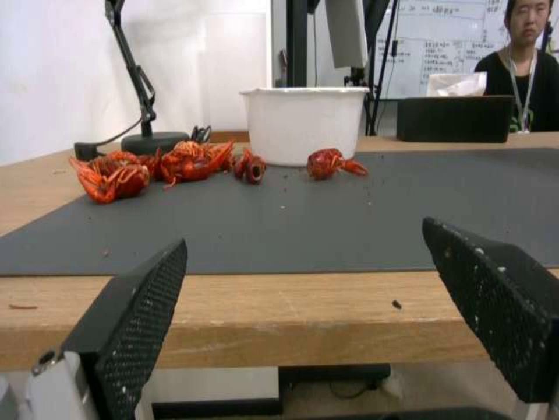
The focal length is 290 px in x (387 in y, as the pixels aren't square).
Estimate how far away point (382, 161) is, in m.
0.484
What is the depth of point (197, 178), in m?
0.398
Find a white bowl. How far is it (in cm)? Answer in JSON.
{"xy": [293, 121], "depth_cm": 42.5}
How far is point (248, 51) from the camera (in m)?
0.681
